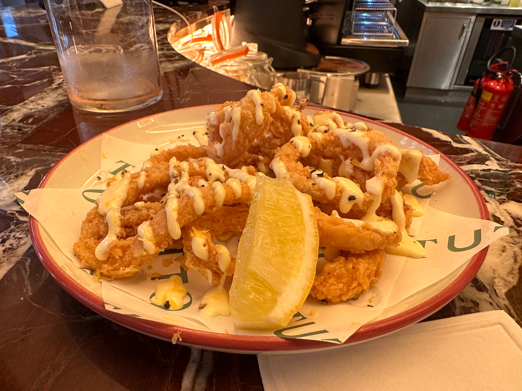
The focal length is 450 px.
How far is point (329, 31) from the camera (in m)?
0.683
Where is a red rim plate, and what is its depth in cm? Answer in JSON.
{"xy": [245, 339], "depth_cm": 19.8}
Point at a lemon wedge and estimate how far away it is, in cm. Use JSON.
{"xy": [274, 257], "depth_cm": 20.7}
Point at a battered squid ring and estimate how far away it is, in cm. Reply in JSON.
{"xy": [134, 245], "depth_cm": 23.4}
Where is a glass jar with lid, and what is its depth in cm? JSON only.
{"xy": [259, 69], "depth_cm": 61.1}
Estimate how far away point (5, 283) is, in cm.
23.8
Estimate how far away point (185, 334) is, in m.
0.200
